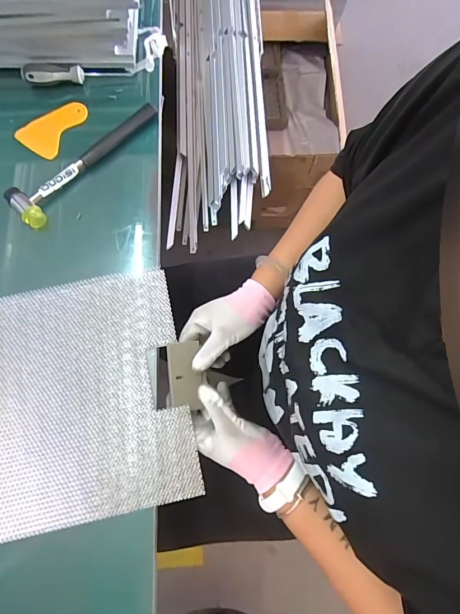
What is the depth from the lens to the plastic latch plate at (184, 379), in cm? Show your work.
Edge pixels: (188, 341), (190, 410)
True size across the view: about 8.7 cm
Size in the image = sqrt((190 - 188)^2 + (410 - 341)^2) = 69 px
Focal length: about 370 px
Distance from the camera = focal length * true size / size in the image = 370 * 8.7 / 69 = 46.7 cm
